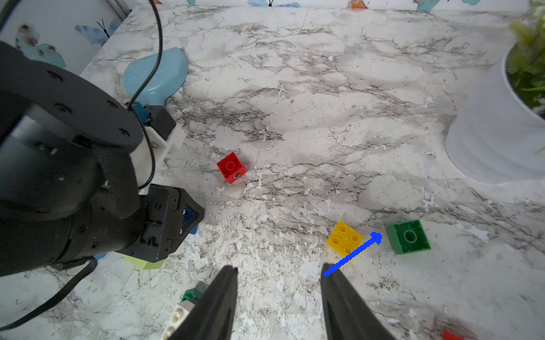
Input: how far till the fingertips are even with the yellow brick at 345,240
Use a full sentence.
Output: Ignoring sideways offset, the yellow brick at 345,240 is ahead of the fingertips along the tool axis by 0.106 m.
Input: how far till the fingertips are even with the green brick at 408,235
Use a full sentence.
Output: Counting only the direction the gripper points, the green brick at 408,235 is ahead of the jaw tips by 0.105 m.
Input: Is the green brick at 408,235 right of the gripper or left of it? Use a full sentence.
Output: With respect to the fingers, the green brick at 408,235 is located on the right.
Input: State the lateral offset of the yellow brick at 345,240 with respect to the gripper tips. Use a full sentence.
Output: The horizontal offset in the image from the tool tip to the yellow brick at 345,240 is 0.084 m right.
